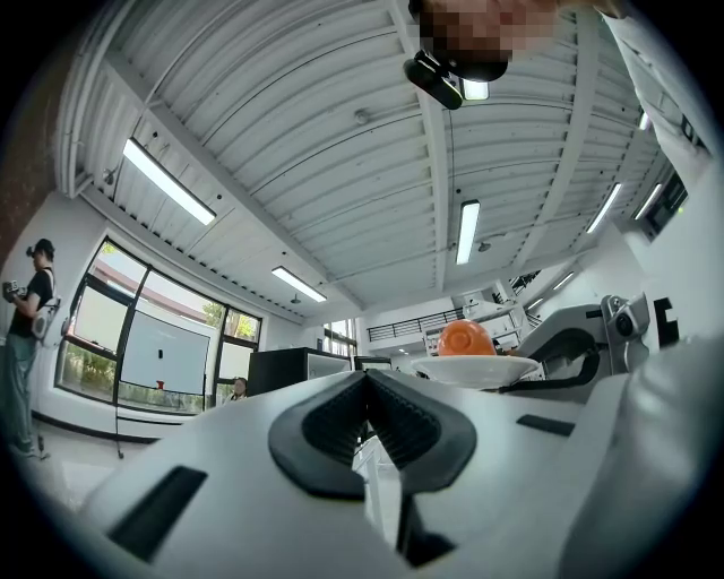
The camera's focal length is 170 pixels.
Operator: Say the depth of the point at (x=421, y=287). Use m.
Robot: about 3.864 m
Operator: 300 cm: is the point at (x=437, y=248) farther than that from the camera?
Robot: no
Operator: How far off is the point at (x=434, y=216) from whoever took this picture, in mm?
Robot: about 2072 mm
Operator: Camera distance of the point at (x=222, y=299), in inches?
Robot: about 112.8 in
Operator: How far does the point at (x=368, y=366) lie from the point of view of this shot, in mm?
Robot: about 973 mm
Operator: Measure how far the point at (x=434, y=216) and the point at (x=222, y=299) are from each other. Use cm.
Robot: about 405.1 cm
